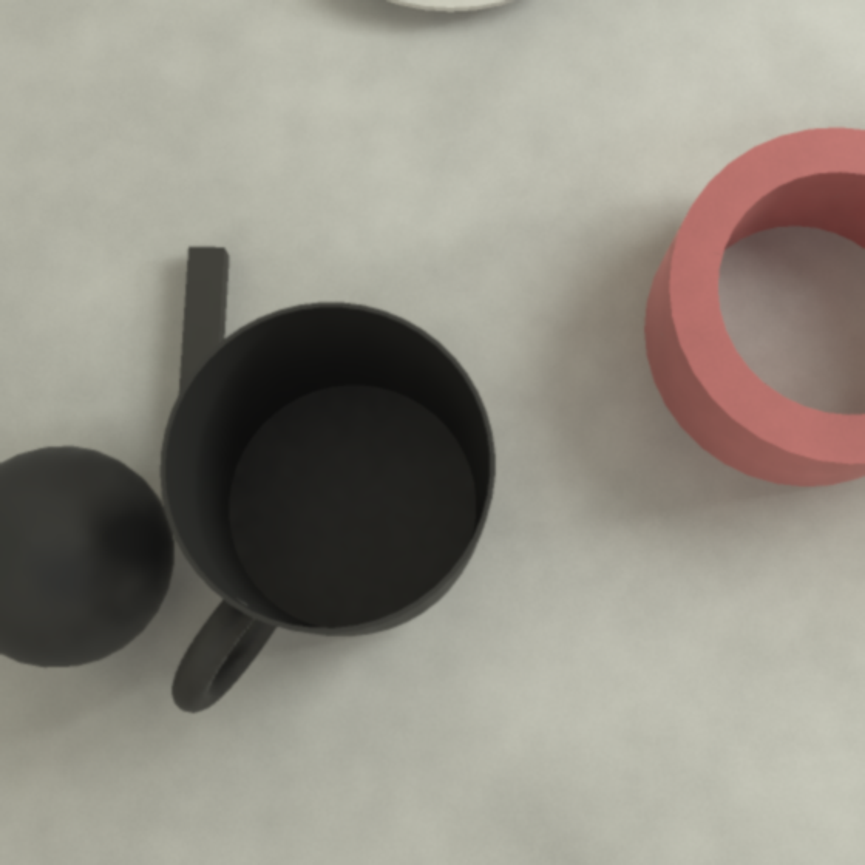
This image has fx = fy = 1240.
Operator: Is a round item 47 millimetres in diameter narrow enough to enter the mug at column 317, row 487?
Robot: yep
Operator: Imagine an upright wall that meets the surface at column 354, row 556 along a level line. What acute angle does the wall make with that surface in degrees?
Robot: 90
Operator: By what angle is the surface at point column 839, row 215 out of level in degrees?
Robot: 90
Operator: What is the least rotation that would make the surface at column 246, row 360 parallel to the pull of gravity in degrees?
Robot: 0
